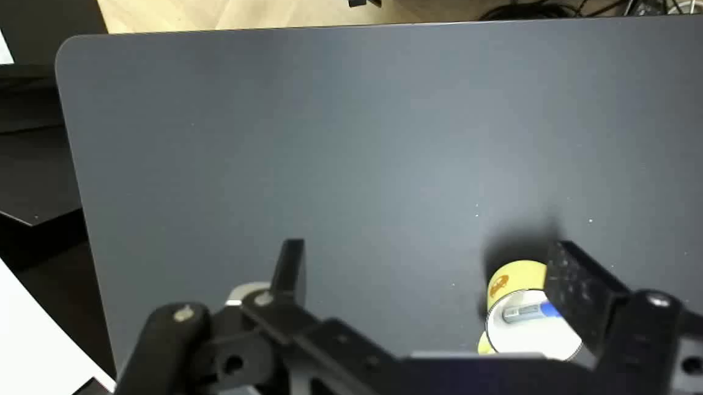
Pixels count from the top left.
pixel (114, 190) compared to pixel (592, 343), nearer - pixel (592, 343)
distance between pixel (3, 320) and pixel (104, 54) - 935 millimeters
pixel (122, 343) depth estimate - 748 millimeters
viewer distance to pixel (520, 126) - 493 millimeters
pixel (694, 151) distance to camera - 462 millimeters
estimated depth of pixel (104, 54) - 592 millimeters
